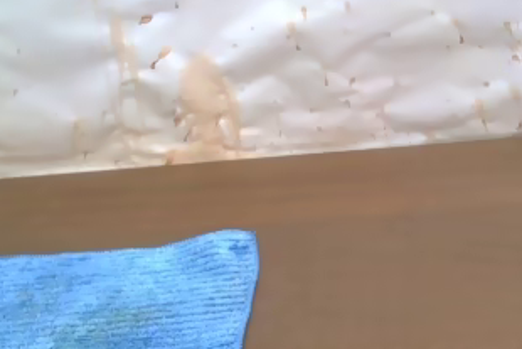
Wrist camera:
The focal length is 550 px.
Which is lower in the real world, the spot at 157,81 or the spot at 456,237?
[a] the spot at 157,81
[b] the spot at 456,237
b
